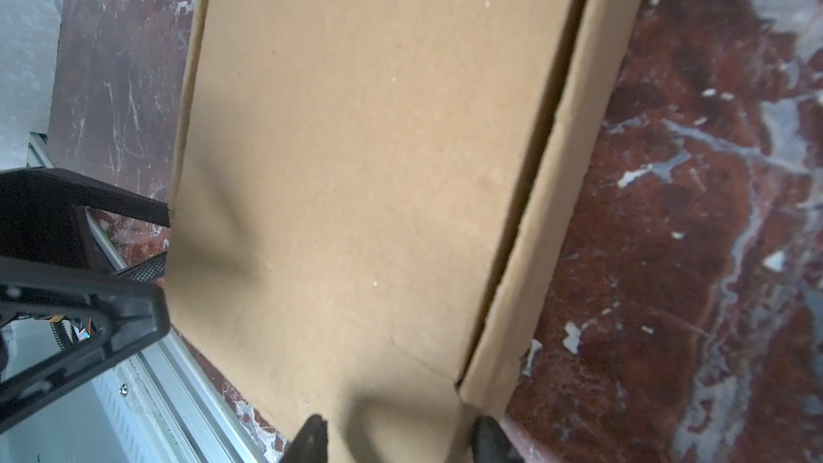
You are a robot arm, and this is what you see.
For the tool tip to get to the box @ [406, 54], move it 0.4 cm to the right, 8.5 cm up and 3.7 cm forward.
